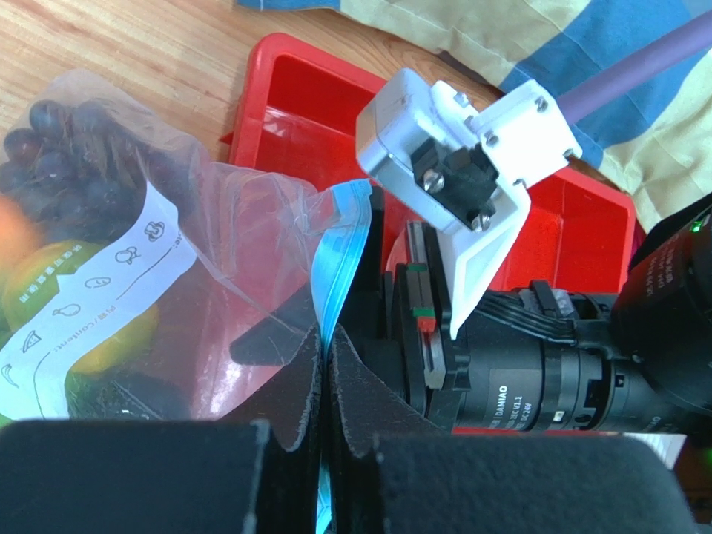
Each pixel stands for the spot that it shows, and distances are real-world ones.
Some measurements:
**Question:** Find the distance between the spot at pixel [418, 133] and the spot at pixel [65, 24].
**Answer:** 29.0 cm

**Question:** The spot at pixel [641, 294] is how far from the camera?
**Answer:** 16.4 cm

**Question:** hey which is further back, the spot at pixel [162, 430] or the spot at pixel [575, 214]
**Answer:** the spot at pixel [575, 214]

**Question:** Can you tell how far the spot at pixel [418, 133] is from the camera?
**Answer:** 13.2 cm

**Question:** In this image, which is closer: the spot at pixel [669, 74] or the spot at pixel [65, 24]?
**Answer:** the spot at pixel [65, 24]

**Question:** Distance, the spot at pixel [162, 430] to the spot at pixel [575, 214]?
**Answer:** 58.1 cm

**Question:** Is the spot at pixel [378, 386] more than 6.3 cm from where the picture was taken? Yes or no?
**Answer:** yes

